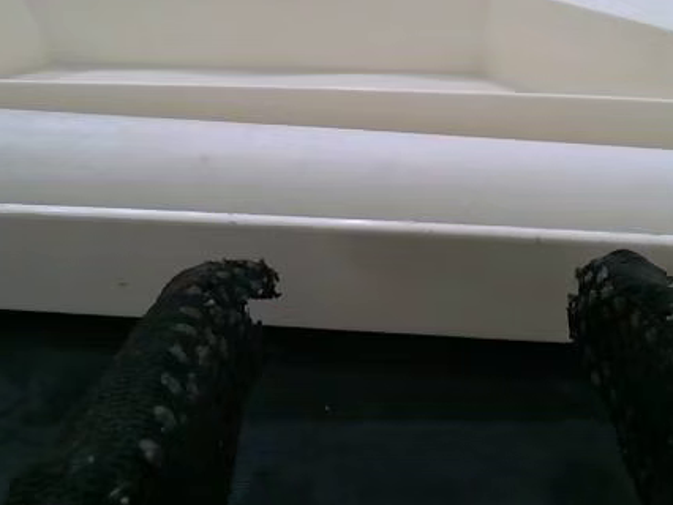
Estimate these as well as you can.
Find the distance between pixel [154, 220] and the camera. Use centimetres.
The depth is 11.3 cm.

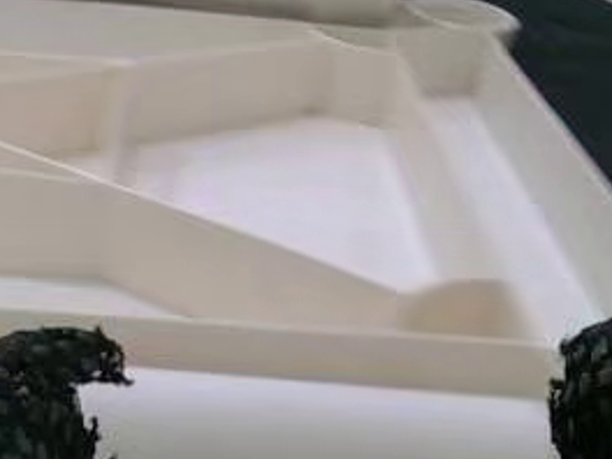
Find the distance between pixel [390, 38] and the camera. Use centimetres.
The depth is 46.2 cm.

